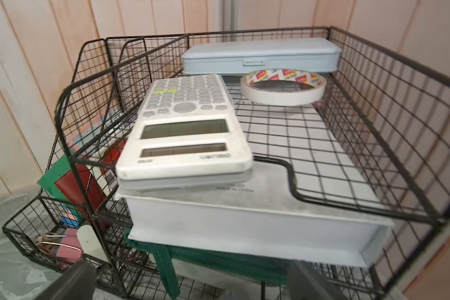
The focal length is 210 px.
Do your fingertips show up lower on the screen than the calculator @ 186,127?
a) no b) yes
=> b
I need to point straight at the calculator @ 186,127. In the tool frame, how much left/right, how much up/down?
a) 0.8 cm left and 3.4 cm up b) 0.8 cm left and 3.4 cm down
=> a
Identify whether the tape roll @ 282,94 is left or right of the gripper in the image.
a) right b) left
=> a
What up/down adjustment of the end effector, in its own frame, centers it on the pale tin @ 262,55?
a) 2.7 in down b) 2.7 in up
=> b
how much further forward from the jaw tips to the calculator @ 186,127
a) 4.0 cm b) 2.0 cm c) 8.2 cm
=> c
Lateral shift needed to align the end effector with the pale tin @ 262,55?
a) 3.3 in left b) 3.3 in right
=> b
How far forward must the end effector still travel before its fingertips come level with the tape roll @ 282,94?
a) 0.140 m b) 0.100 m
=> a
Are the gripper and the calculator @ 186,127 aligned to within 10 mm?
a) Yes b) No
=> b
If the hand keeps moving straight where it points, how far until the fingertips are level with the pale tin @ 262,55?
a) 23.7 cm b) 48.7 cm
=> a
